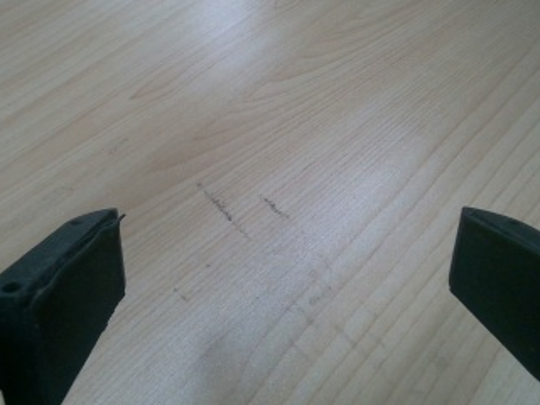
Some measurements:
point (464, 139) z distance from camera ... 210 mm
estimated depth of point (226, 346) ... 159 mm
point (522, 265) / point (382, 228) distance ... 107 mm
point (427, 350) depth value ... 158 mm
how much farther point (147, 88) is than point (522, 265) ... 153 mm
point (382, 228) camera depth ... 185 mm
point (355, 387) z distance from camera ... 152 mm
